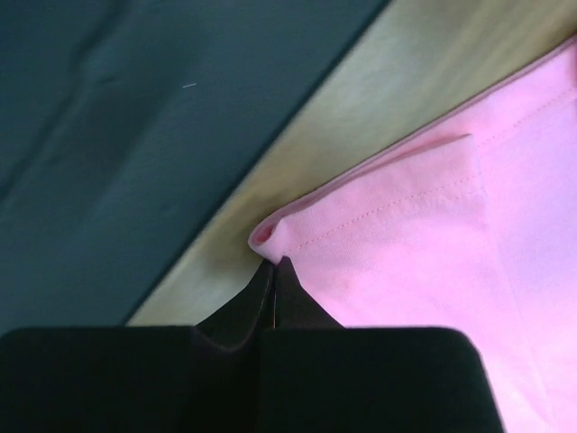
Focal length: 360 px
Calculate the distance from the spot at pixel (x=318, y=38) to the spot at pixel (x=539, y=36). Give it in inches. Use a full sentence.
Measured in 3D, the distance from the spot at pixel (x=318, y=38) to the spot at pixel (x=539, y=36) is 3.5 inches.

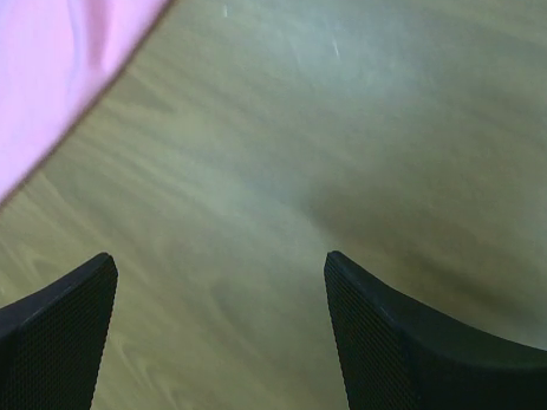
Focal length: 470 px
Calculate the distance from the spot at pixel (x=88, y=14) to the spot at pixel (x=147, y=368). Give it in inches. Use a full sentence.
Measured in 3D, the distance from the spot at pixel (x=88, y=14) to the spot at pixel (x=147, y=368) is 7.8 inches.

